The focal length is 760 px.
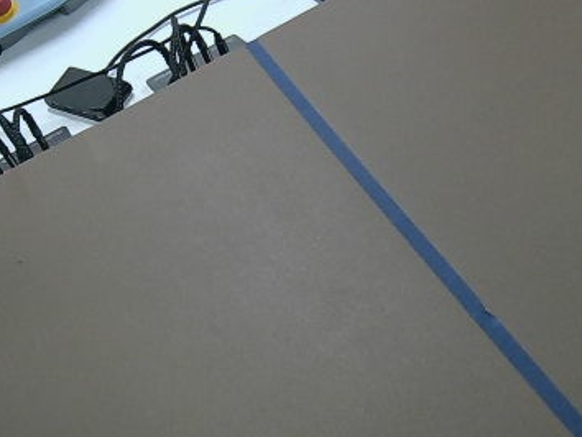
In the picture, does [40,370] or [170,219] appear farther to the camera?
[170,219]

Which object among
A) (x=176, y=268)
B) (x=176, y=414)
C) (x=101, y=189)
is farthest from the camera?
(x=101, y=189)

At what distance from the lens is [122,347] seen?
1.425ft

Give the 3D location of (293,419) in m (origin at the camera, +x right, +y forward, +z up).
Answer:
(0.001, 0.398, -0.106)

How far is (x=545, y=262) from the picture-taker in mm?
435

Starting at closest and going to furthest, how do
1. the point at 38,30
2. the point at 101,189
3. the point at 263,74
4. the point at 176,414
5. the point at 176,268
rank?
the point at 176,414, the point at 176,268, the point at 101,189, the point at 263,74, the point at 38,30

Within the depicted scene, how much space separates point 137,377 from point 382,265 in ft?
0.51

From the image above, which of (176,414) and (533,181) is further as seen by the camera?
(533,181)

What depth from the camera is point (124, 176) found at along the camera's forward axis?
510 mm

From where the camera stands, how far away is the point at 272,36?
0.57m

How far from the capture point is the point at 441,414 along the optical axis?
39.1 cm

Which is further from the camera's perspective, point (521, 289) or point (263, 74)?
point (263, 74)

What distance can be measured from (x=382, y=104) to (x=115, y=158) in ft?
0.60

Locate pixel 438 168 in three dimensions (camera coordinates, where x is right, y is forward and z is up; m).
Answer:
(0.089, 0.481, 0.030)

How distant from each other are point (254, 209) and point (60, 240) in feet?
0.42

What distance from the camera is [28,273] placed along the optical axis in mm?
473

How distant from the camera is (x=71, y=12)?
30.71 inches

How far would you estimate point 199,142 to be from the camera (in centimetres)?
51.9

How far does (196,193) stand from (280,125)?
0.244 feet

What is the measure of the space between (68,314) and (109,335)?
0.03m

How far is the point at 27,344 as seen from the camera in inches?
17.44

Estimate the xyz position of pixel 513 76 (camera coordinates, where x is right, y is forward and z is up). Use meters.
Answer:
(0.142, 0.516, 0.091)

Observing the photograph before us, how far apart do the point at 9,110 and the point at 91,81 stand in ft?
0.26
